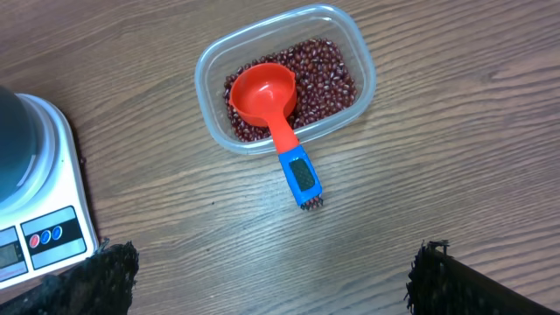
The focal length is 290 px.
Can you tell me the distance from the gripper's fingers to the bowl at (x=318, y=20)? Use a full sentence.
Measured at the fingertips, my distance to the bowl at (x=318, y=20) is 9.7 in.
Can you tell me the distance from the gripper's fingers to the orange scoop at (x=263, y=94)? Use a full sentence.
Measured at the fingertips, my distance to the orange scoop at (x=263, y=94) is 9.0 in.
